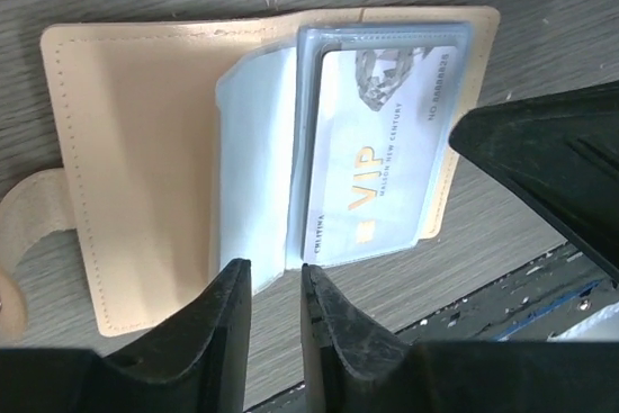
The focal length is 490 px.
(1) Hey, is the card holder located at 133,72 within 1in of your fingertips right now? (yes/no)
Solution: no
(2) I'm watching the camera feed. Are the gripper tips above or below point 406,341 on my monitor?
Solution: above
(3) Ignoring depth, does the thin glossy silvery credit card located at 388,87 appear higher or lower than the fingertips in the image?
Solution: higher
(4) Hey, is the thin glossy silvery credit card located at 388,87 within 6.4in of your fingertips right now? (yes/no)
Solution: yes
